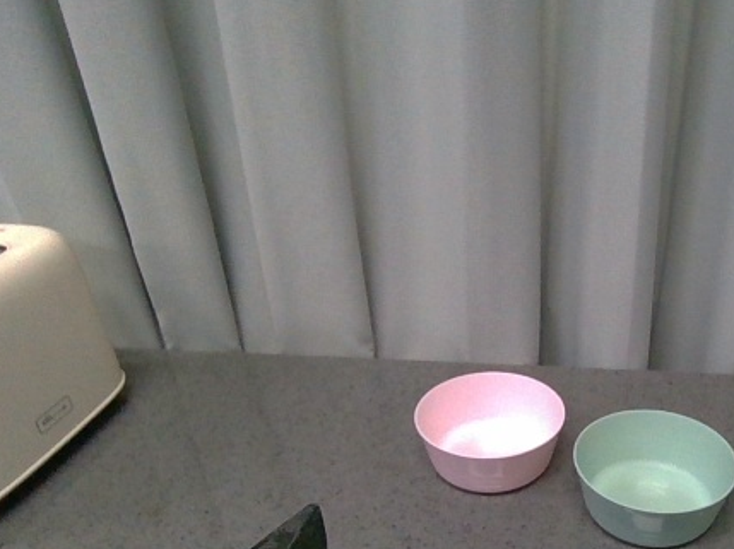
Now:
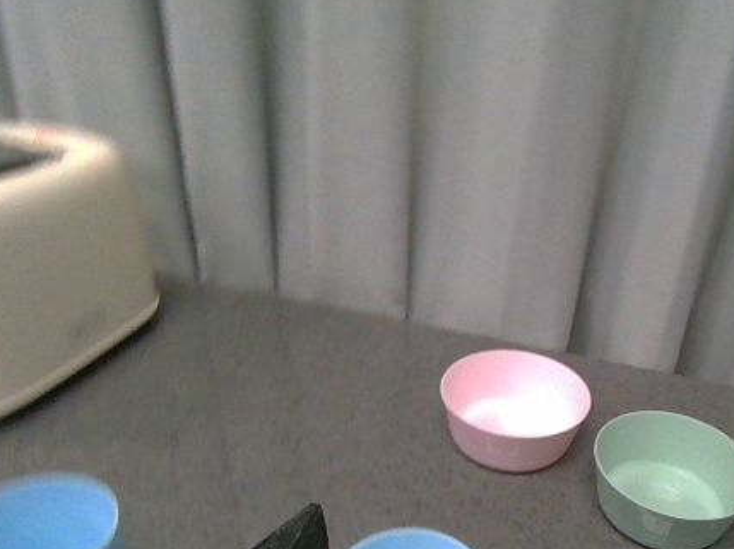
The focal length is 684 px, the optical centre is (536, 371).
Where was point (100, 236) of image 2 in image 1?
[54, 323]
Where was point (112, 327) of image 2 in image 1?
[80, 411]
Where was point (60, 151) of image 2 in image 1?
[1, 246]
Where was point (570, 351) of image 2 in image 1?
[542, 363]
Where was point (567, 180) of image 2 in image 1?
[510, 197]
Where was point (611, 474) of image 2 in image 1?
[595, 480]
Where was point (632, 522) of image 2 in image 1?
[622, 524]
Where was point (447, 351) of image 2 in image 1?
[419, 382]
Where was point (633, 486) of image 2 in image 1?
[619, 488]
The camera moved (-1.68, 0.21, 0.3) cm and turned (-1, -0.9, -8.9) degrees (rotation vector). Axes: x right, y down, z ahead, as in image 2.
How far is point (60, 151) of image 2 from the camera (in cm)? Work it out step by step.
Same point in image 1: (1, 246)
Lens distortion: too large to triangulate
Estimated depth ≈ 54.1 cm
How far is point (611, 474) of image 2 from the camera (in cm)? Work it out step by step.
Same point in image 1: (595, 480)
Lens distortion: small
Corrected for the turn = (595, 480) rotated by (1, 0.9, 8.9) degrees = (589, 477)
Shift in x = 589 - 611 = -22 px
Pixels from centre = 589 - 536 = 53 px
Depth = (focal length × move right - pixels from centre × move ahead) / shift = (684 × (-1.68) - 53 × 0.3) / (-22) = (-1149.12 - 15.9) / (-22) = -1165.02 / (-22) = 53.0 cm
